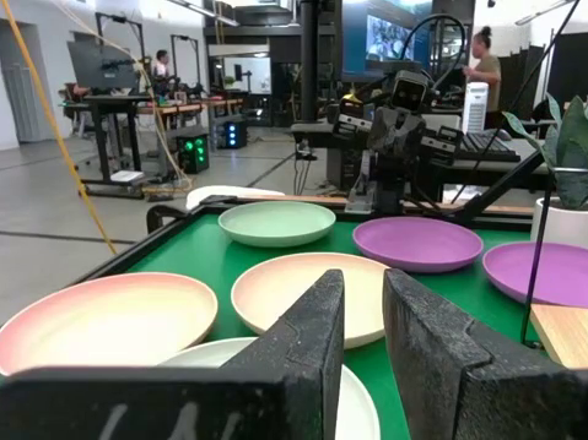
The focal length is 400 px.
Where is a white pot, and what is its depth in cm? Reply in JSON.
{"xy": [573, 226], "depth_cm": 59.0}
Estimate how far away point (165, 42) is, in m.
5.115
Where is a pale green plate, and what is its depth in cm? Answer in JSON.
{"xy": [270, 223], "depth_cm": 72.2}
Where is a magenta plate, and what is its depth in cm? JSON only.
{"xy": [417, 244], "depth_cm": 64.4}
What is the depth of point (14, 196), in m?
3.829
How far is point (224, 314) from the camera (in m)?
0.451
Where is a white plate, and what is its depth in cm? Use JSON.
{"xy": [357, 417], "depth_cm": 28.3}
